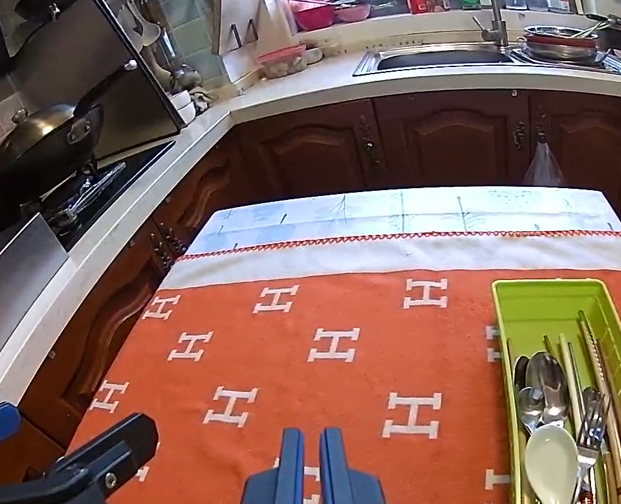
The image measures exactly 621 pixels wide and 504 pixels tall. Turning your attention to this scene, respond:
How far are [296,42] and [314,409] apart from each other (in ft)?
4.342

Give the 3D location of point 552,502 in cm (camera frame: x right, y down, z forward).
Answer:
(17.2, 16.3, 19.8)

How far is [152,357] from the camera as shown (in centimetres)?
44.7

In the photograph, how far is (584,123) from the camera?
757 mm

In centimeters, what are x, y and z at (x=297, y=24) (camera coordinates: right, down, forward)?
(-4.6, -85.5, 130.8)

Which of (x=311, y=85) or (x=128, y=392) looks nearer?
(x=128, y=392)

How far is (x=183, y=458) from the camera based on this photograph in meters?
0.323

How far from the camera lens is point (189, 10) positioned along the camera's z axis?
3.119 feet

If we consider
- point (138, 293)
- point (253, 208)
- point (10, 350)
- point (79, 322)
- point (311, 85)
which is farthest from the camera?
point (311, 85)

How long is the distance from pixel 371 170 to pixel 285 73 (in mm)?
466

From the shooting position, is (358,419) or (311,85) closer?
(358,419)

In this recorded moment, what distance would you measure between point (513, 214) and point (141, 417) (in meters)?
0.522

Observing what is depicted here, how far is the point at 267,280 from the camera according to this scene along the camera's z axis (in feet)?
1.661

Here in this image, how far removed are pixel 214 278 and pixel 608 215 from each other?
0.576 m

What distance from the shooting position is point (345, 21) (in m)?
1.261

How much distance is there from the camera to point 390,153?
0.946m

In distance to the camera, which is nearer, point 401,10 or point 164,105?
point 164,105

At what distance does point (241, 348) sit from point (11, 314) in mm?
334

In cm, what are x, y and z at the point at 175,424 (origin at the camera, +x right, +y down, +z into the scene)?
(-13.8, 16.9, 35.7)

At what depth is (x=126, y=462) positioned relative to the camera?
10.8 cm

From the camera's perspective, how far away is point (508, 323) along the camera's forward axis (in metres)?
0.352

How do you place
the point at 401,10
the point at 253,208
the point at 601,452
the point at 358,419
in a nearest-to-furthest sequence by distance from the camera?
the point at 601,452 → the point at 358,419 → the point at 253,208 → the point at 401,10

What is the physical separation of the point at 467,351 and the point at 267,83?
1034 mm
